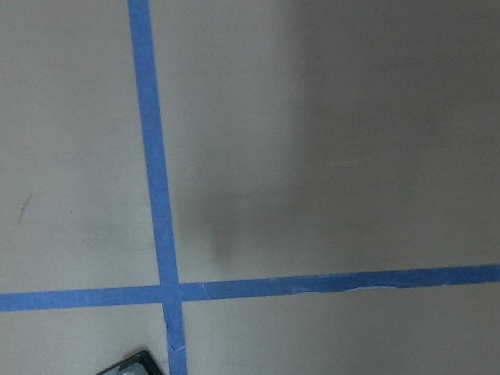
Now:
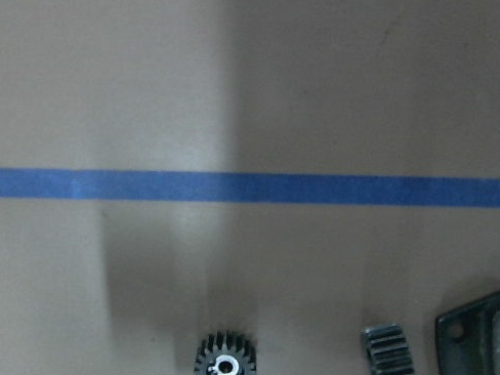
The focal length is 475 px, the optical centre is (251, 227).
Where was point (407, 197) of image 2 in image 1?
[57, 303]
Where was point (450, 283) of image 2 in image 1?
[98, 354]
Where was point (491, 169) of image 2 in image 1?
[105, 282]
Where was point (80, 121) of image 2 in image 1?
out of view
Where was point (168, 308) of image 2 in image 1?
out of view
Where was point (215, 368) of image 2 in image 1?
out of view
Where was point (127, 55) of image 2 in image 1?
out of view
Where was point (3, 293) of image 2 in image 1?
out of view
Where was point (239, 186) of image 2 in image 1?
out of view
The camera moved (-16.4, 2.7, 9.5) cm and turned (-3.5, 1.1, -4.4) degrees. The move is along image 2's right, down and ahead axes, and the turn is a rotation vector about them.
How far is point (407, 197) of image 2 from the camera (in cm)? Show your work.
Same point in image 1: (57, 303)
Lens distortion: small
With the camera's turn undone = (57, 303) rotated by (3.5, -1.1, 4.4) degrees = (43, 259)
Shift in x = 43 - 407 = -364 px
Pixels from centre = 43 - 251 = -208 px
Depth = (focal length * move right - pixels from centre * move ahead) / shift = (475 * (-16.4) - (-208) * 9.5) / (-364) = (-7790 - (-1976)) / (-364) = -5814 / (-364) = 16.0 cm
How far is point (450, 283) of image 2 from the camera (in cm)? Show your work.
Same point in image 1: (98, 354)
Lens distortion: small
With the camera's turn undone = (98, 354) rotated by (3.5, -1.1, 4.4) degrees = (82, 312)
Shift in x = 82 - 450 = -368 px
Pixels from centre = 82 - 251 = -169 px
Depth = (focal length * move right - pixels from centre * move ahead) / shift = (475 * (-16.4) - (-169) * 9.5) / (-368) = (-7790 - (-1605.5)) / (-368) = -6184.5 / (-368) = 16.8 cm
